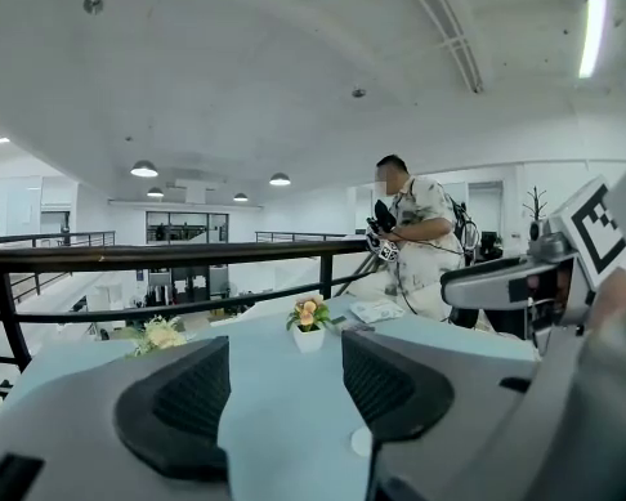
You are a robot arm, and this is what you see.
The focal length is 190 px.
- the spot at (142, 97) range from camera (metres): 1.81
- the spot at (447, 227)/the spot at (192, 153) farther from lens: spot at (192, 153)
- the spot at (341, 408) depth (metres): 0.31
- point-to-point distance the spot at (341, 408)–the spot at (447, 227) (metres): 0.88
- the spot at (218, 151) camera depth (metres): 4.06
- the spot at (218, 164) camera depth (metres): 4.65
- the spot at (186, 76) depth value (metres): 1.81
